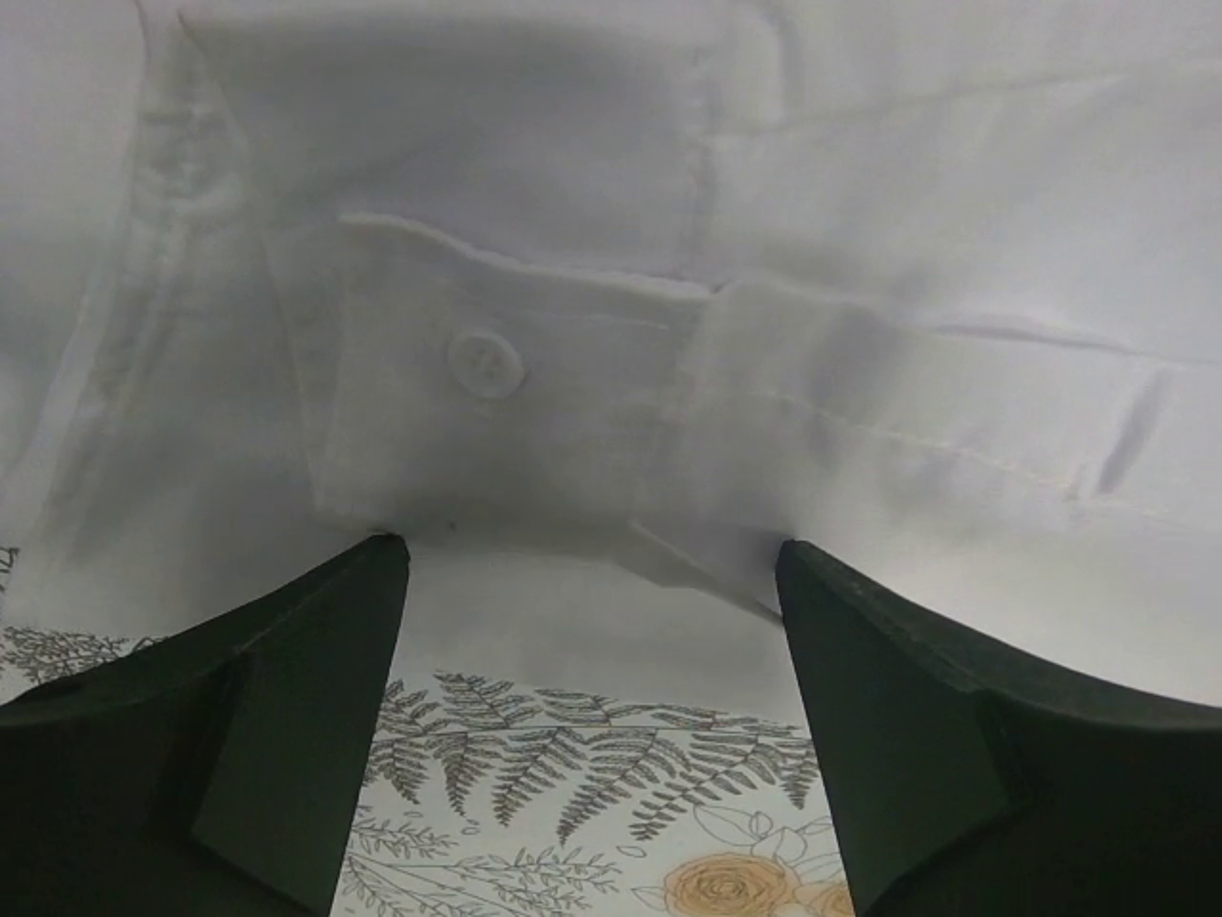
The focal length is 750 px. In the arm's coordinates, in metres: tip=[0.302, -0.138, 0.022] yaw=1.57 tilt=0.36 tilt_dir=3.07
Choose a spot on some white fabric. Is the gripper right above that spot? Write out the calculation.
White fabric: at (854, 277)
Spot straight below the gripper: (589, 550)
Gap right in the image ≈ 0.043 m
Gap up in the image ≈ 0.057 m
Image right, in the arm's axes = (cos(yaw), sin(yaw)) = (cos(1.57), sin(1.57)) = (0.001, 1.000)
Image up, in the arm's axes = (-sin(yaw), cos(yaw)) = (-1.000, 0.001)
Move = gap right × image right + gap up × image up = 0.043 × (0.001, 1.000) + 0.057 × (-1.000, 0.001) = (-0.057, 0.043) m
New position = tip + move = (0.302, -0.138) + (-0.057, 0.043) = (0.245, -0.095) m
Length of the move = √((-0.057)² + 0.043²) = 0.071 m
Lined up (within 0.02 m)? 0.071 ≥ 0.02, so no
